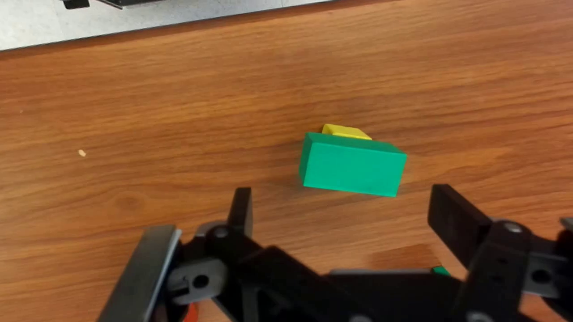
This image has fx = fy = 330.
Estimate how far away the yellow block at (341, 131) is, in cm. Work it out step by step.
Actual size ~ 3.3 cm
Edge pixels: (322, 128), (367, 135)
Size in the image = sqrt((367 - 322)**2 + (135 - 128)**2) = 46 px
Distance = focal length * actual size / size in the image = 330 * 3.3 / 46 = 23.7 cm
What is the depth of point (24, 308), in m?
0.28
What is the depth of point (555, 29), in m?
0.24
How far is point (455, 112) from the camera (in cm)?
25.6
